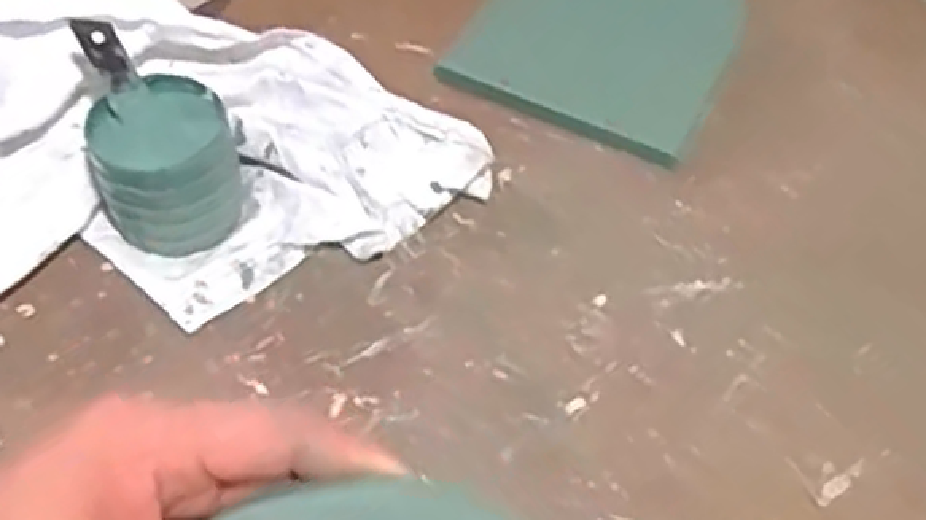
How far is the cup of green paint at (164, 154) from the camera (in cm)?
52.3
